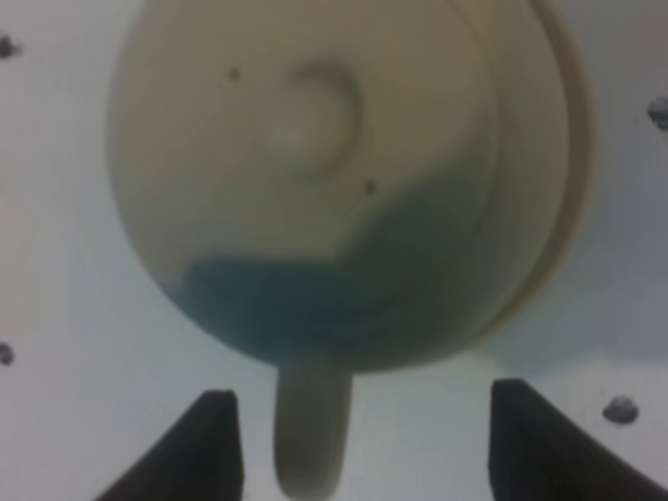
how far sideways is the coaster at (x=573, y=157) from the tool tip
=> 5.5 centimetres to the right
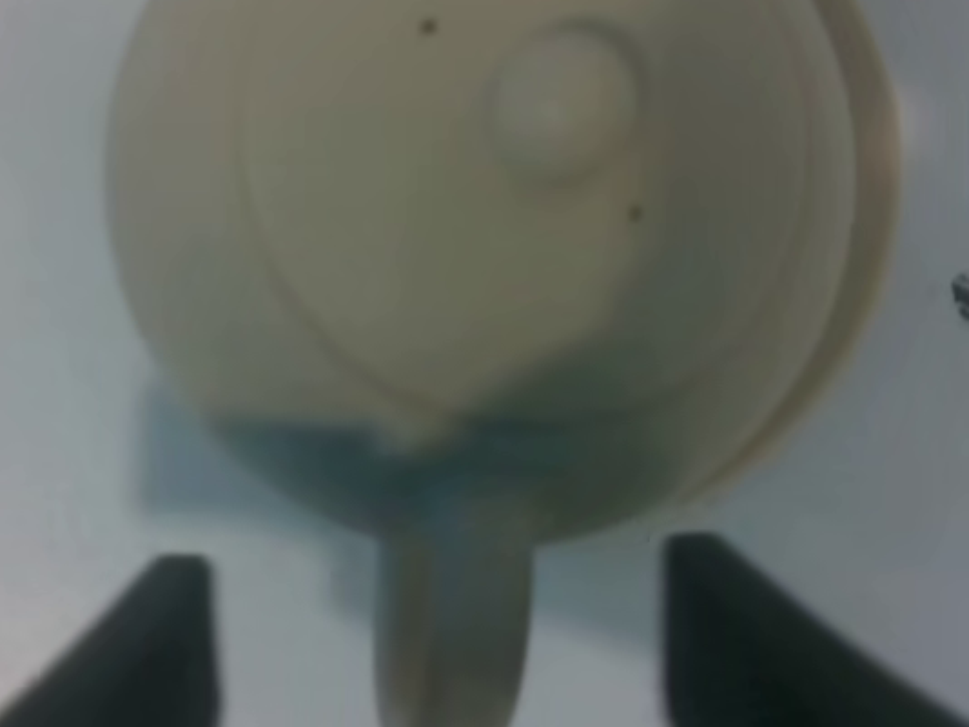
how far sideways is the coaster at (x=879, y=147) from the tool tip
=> 7.4 centimetres to the right
